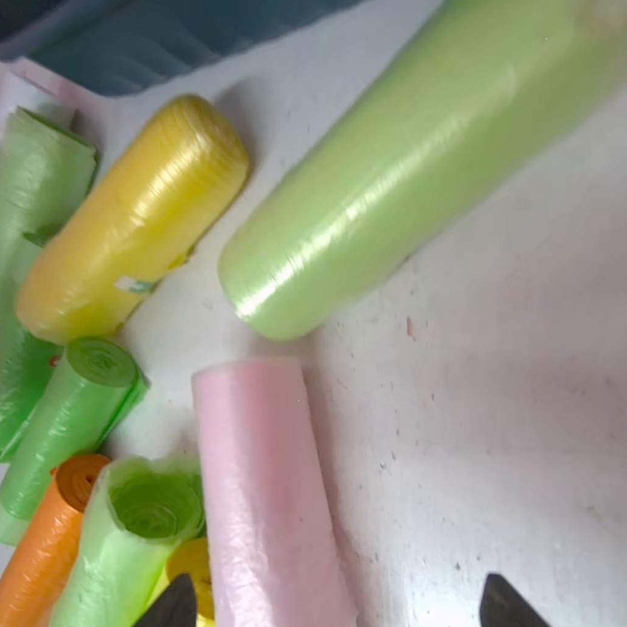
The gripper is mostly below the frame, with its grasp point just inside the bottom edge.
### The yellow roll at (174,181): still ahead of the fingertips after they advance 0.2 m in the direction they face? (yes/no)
no

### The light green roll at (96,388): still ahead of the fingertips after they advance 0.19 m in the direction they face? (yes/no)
no

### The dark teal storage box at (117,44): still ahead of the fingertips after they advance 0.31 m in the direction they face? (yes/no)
no

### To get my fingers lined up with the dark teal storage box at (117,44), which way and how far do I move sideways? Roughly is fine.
4 in to the left

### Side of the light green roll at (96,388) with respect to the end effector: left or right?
left

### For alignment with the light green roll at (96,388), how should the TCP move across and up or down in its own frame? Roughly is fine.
5 in to the left, then 1 in down

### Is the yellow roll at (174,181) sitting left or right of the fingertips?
left

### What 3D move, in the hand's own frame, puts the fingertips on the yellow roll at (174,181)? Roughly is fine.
3 in to the left, then 3 in up, then 6 in forward

